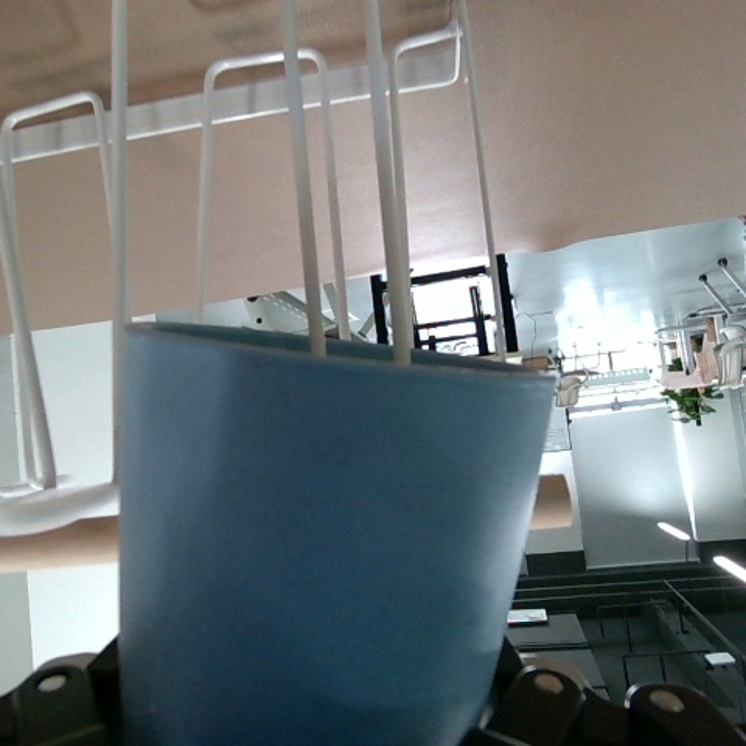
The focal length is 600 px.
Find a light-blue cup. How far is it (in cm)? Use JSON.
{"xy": [325, 524], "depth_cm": 7.9}
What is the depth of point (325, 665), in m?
0.083
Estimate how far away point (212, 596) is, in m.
0.084
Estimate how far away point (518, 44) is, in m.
0.259
